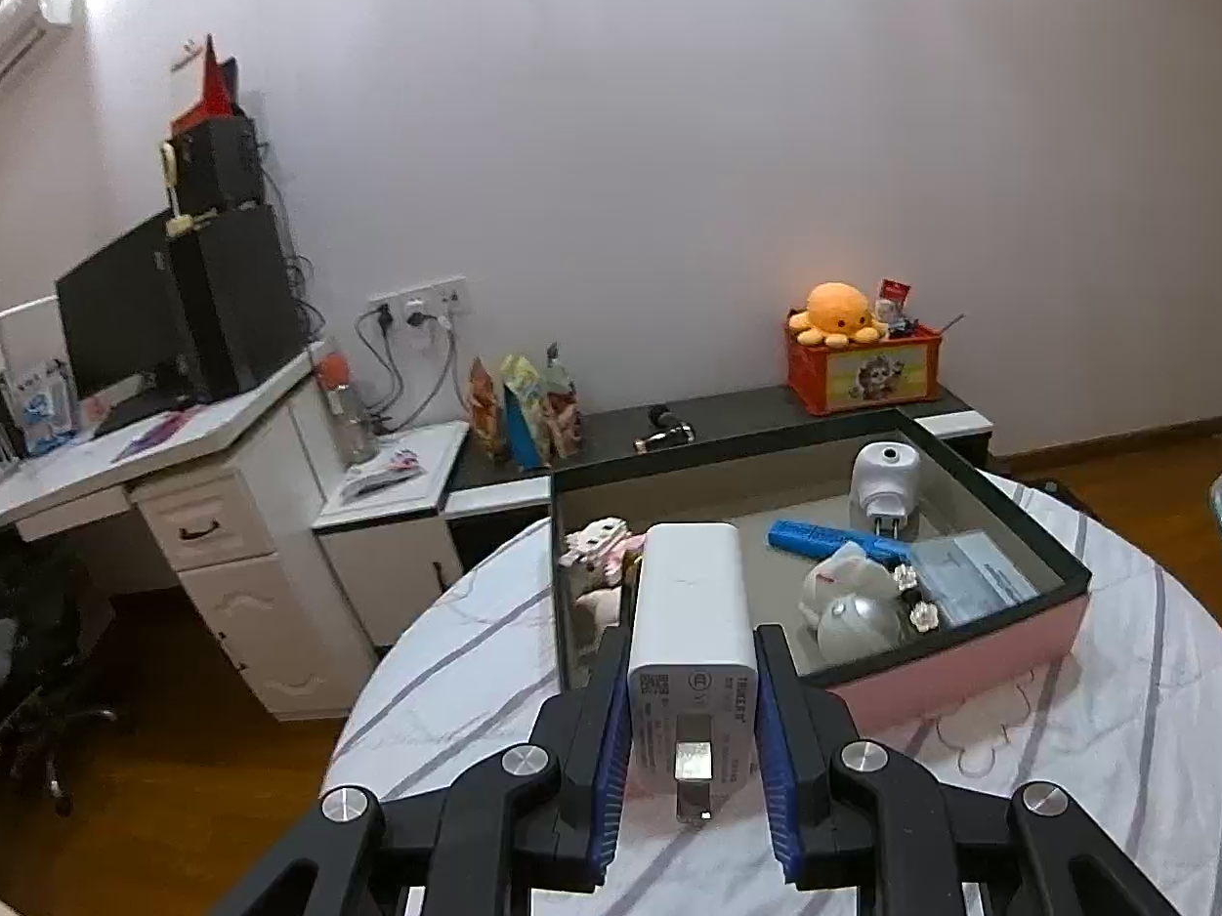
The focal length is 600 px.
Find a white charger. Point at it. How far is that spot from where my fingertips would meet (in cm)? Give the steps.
Where the fingertips would meet: pixel (685, 646), depth ≈ 13.1 cm
White charger: pixel (692, 645), depth ≈ 10.4 cm
Forward = object depth - fingertip depth = 10.4 - 13.1 = -2.7 cm
Right of the fingertips ≈ 0.1 cm
Down from the fingertips ≈ -0.7 cm
Distance = sqrt(forward^2 + right^2 + down^2) = sqrt((-2.7)^2 + 0.1^2 + (-0.7)^2) = 2.8 cm
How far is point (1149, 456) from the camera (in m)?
1.78
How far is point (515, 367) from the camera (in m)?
1.21
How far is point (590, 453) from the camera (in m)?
1.25
